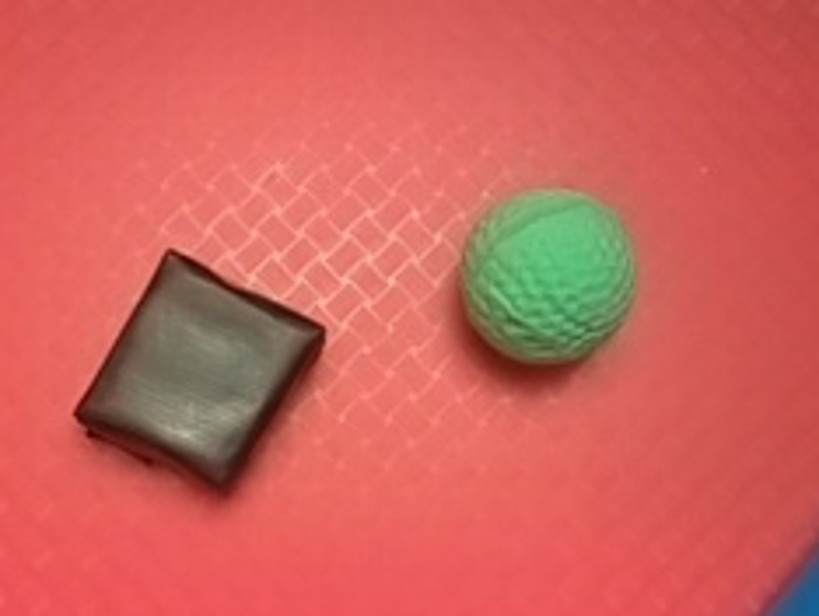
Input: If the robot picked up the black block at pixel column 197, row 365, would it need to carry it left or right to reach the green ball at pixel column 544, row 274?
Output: right
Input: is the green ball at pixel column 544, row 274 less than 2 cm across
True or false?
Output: false
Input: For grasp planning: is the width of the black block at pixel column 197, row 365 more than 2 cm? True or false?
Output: true
